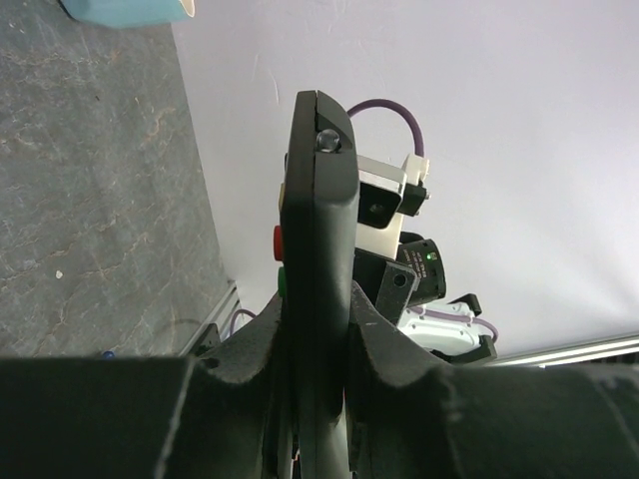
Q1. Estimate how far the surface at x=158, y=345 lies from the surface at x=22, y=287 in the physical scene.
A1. About 20.1 cm apart.

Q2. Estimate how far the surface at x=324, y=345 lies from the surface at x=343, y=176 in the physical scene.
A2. About 4.0 cm apart.

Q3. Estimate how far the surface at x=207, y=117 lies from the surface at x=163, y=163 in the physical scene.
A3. About 24.2 cm apart.

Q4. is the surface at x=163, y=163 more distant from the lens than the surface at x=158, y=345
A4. yep

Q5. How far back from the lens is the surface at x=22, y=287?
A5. 26.2 cm or so.

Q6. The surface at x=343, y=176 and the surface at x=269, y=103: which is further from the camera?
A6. That's the surface at x=269, y=103.

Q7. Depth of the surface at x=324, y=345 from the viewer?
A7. Around 9.2 cm.

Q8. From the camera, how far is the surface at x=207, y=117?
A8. Its depth is about 75.6 cm.

